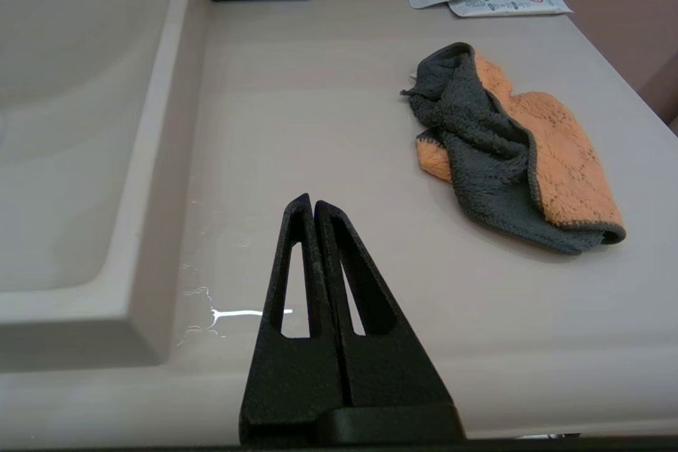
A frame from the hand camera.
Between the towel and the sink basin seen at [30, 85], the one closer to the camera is the towel.
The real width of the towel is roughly 6.9 inches.
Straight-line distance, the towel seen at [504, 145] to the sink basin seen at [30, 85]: 16.7 inches.
